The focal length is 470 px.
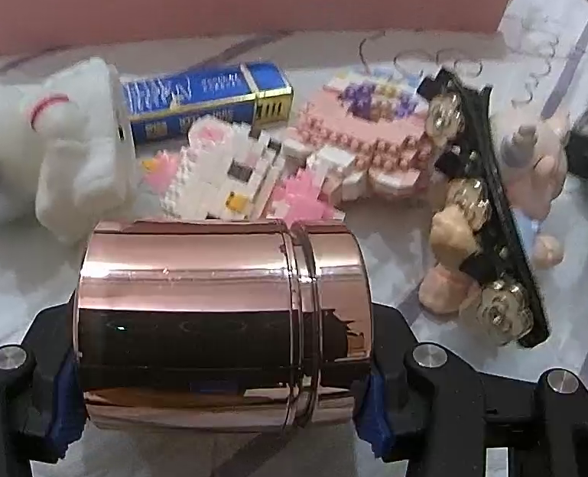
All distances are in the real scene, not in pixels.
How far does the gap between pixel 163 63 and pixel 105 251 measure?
0.125 metres

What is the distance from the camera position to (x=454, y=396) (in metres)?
0.076

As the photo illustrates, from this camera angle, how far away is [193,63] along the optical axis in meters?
0.183

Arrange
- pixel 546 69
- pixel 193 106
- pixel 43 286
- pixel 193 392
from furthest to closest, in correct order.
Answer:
1. pixel 546 69
2. pixel 193 106
3. pixel 43 286
4. pixel 193 392

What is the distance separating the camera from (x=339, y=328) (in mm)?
84

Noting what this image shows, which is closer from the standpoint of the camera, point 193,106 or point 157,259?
point 157,259

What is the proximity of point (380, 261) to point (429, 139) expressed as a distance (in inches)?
1.58

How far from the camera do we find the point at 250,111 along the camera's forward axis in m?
0.165

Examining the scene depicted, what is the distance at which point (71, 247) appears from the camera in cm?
13.0

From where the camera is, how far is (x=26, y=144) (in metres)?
0.101

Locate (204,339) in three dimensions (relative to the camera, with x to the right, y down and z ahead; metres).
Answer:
(-0.015, 0.018, 0.079)

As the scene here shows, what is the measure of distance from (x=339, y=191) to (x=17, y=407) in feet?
0.337

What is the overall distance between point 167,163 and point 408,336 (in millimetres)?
82

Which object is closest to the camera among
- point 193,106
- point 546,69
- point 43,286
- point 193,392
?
point 193,392

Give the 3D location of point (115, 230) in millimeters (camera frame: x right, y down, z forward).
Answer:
(-35, -1, 88)

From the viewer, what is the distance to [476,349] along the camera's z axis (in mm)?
132

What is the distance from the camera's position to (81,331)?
76 millimetres

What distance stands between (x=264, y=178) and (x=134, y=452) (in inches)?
3.16

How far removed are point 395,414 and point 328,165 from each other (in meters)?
0.081

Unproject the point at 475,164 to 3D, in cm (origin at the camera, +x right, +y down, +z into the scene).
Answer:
(5.0, -1.8, 12.1)

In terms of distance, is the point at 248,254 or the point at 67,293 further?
the point at 67,293

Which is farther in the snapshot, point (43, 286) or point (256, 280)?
point (43, 286)

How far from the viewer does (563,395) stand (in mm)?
73
